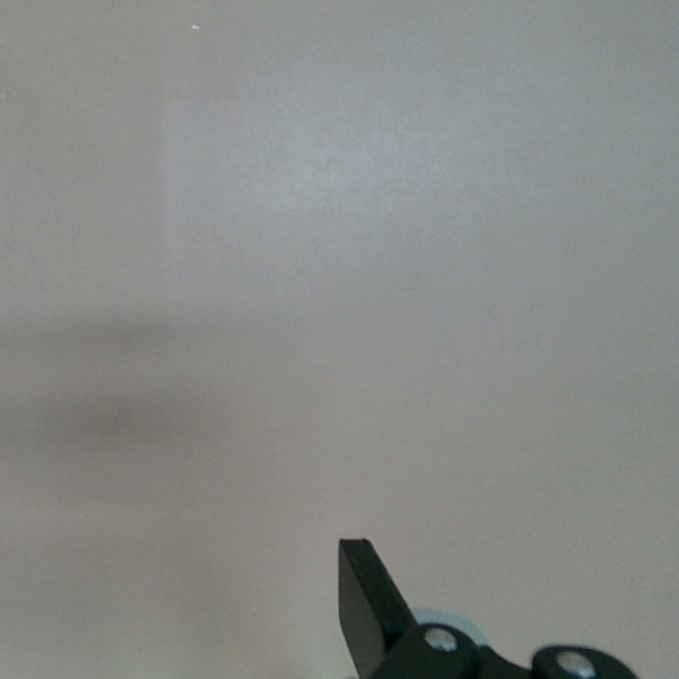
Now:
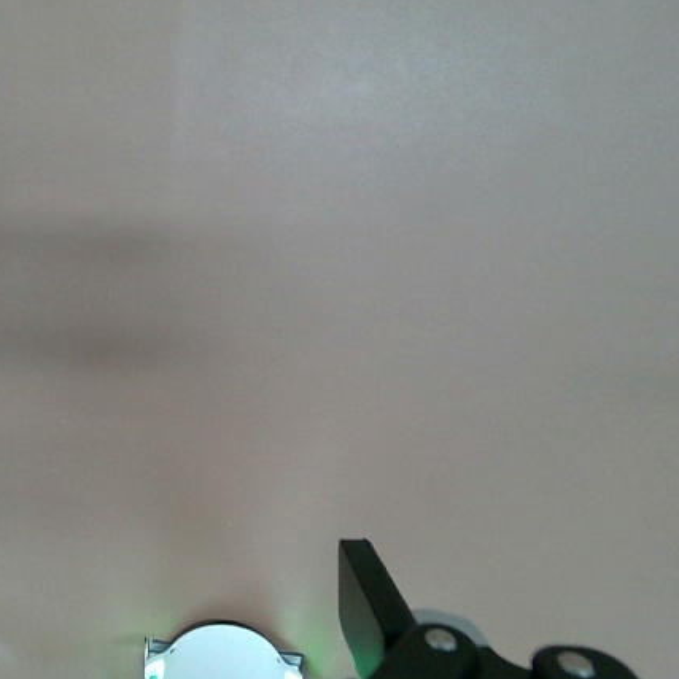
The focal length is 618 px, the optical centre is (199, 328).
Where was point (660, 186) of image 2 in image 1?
[623, 241]
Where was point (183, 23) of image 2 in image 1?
[165, 137]
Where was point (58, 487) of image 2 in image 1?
[79, 583]
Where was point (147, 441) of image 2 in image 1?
[163, 529]
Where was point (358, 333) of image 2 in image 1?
[358, 404]
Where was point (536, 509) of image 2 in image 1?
[560, 567]
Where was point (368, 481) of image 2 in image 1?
[386, 551]
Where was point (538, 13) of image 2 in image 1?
[483, 100]
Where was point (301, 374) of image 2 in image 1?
[307, 449]
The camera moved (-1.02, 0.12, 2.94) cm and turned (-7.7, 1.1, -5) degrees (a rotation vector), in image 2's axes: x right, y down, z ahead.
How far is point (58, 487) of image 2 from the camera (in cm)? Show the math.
Same point in image 1: (79, 583)
Lens distortion: small
With the camera's turn undone = (79, 583) rotated by (7.7, -1.1, 5) degrees = (55, 480)
Parallax in y = 480 - 487 = -7 px, too small to triangulate
Estimated depth ~ 68.2 cm
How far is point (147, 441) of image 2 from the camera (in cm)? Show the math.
Same point in image 1: (163, 529)
Lens distortion: small
With the camera's turn undone = (163, 529) rotated by (7.7, -1.1, 5) degrees = (139, 437)
Parallax in x = 139 - 147 = -8 px, too small to triangulate
Estimated depth ~ 65.8 cm
